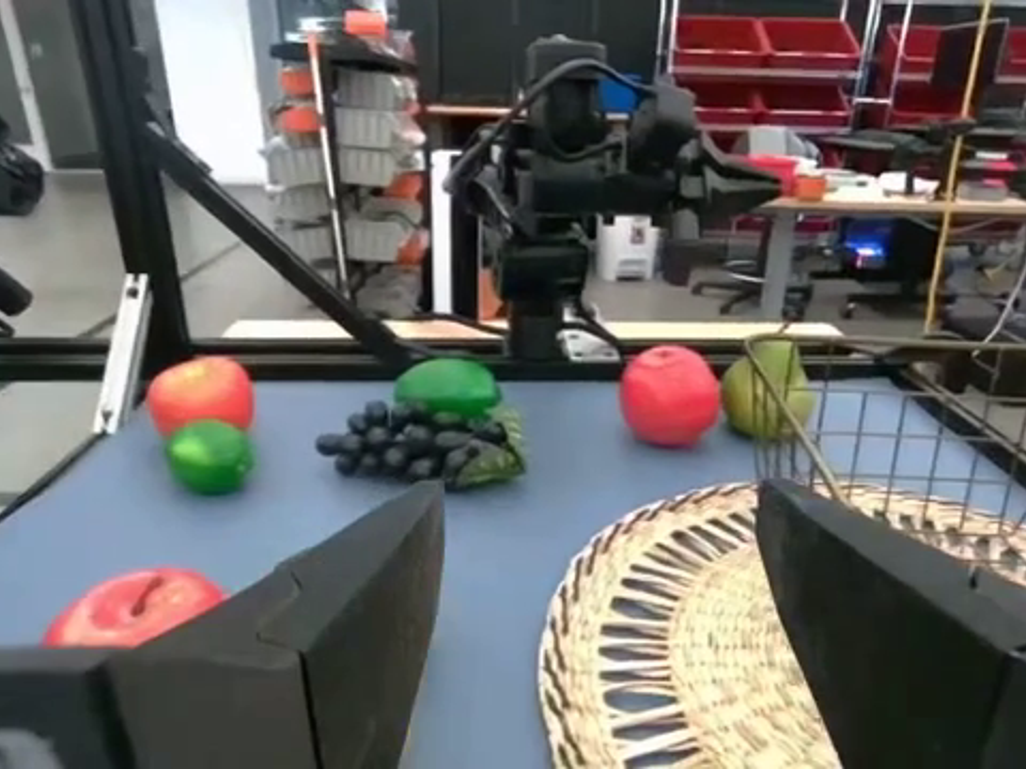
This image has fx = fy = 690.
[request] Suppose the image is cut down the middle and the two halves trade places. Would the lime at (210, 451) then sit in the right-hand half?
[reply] Yes
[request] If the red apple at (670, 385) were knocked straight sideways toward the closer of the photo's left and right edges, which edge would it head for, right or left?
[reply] Right
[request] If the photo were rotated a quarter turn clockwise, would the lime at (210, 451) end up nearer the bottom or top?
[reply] Top
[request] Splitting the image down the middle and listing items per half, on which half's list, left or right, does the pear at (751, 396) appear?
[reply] Right
